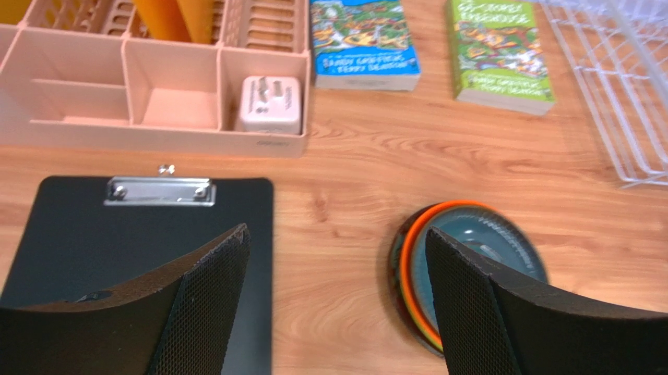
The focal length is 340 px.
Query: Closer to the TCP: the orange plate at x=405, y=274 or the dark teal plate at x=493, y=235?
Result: The nearer one: the orange plate.
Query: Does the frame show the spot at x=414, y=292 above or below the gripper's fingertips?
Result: In the frame, the spot at x=414, y=292 is below the gripper's fingertips.
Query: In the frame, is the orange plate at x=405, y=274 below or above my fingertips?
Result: In the frame, the orange plate at x=405, y=274 is below the fingertips.
